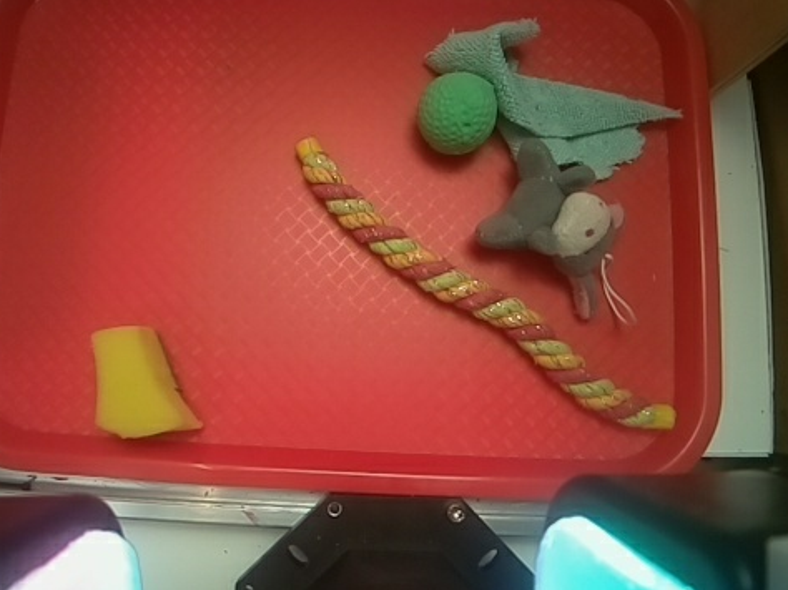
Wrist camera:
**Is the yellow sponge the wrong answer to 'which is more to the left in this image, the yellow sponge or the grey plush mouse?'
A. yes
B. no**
B

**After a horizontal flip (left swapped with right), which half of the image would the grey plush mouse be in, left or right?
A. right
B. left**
B

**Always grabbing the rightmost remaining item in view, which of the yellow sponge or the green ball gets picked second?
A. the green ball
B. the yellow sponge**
B

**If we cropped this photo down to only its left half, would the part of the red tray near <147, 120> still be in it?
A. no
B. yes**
B

